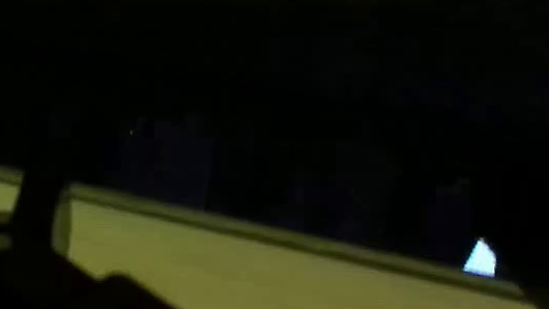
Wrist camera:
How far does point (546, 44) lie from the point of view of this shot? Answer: 215 millimetres from the camera.
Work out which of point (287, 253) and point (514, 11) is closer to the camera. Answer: Point (287, 253), it seems.
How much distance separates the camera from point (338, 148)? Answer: Close to 221 millimetres.
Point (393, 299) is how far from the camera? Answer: It's roughly 161 millimetres from the lens.
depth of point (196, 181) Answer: It's 224 millimetres away.
